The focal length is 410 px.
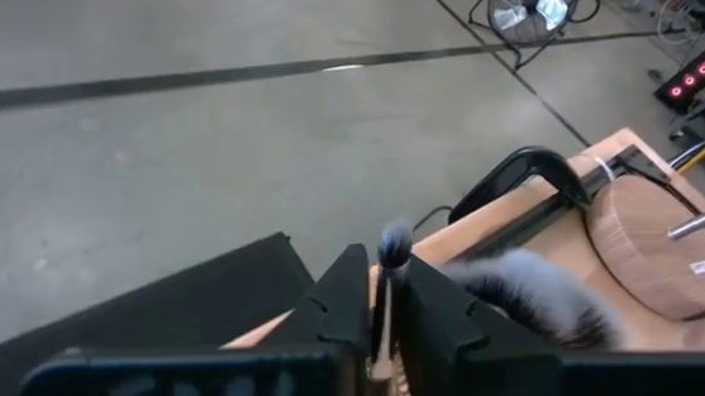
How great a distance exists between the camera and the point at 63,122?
1.196m

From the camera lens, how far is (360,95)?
1826 mm

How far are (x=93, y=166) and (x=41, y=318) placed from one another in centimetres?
44.2

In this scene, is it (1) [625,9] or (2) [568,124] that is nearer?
(2) [568,124]

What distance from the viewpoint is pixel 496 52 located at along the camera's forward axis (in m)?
2.646

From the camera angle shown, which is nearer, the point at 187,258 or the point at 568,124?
the point at 187,258

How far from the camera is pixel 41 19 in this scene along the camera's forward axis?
1379 millimetres

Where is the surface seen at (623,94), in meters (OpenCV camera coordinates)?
(2.033, -0.780, 3.081)

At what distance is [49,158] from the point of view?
1118 millimetres

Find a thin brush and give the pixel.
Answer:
(391,252)

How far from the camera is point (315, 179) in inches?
56.96

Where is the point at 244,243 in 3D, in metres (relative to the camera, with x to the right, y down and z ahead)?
(-0.317, 0.134, 1.202)

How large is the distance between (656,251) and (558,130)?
2235 millimetres

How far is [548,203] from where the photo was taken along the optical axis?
0.366 meters

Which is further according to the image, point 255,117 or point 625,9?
point 625,9

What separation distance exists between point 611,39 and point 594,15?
1.006 ft

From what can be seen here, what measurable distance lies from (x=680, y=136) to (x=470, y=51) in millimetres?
1674

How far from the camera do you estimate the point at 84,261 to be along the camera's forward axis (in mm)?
1005
